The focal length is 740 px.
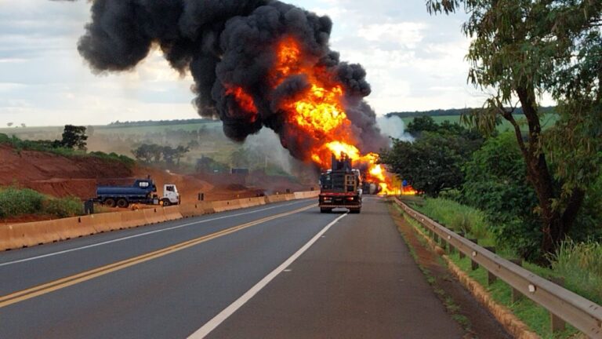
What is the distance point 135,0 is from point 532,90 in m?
68.5

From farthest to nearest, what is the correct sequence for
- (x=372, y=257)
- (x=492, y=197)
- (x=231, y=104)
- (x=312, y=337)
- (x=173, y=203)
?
(x=231, y=104) > (x=173, y=203) > (x=492, y=197) > (x=372, y=257) > (x=312, y=337)

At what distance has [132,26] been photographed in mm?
75625

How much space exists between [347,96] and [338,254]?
5497 cm

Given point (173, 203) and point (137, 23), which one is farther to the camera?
point (137, 23)

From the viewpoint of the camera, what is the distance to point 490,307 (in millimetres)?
10086

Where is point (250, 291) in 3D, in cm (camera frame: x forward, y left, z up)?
(1171, 80, -192)

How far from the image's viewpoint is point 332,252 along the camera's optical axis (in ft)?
62.5

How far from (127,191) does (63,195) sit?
34.7 feet

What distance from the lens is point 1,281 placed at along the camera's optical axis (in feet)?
42.7

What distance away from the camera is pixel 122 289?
38.5 feet

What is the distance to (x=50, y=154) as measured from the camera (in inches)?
3083

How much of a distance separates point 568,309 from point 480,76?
5735 millimetres

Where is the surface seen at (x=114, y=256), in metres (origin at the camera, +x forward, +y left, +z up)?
(17.56, 4.39, -2.04)

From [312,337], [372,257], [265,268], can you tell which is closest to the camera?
[312,337]

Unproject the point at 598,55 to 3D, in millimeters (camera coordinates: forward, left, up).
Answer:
(10398, -4155, 1593)

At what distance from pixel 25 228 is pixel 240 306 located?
13.4 metres

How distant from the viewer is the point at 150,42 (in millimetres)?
77688

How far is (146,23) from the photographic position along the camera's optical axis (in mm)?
75250

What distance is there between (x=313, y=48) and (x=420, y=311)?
62.0 m

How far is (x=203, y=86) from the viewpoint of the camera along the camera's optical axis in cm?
7738

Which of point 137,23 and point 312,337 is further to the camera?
point 137,23

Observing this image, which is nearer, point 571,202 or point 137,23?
point 571,202
